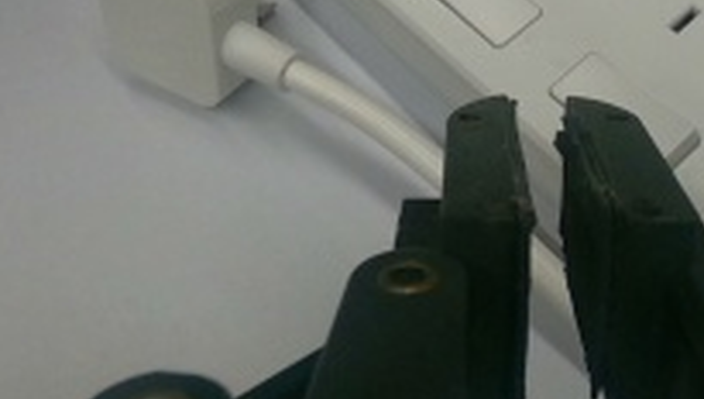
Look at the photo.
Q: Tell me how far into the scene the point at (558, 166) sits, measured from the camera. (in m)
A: 0.145
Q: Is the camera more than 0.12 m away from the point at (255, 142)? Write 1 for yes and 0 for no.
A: 1
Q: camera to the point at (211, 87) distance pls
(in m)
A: 0.186
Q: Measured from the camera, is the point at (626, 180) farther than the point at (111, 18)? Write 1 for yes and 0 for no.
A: 0
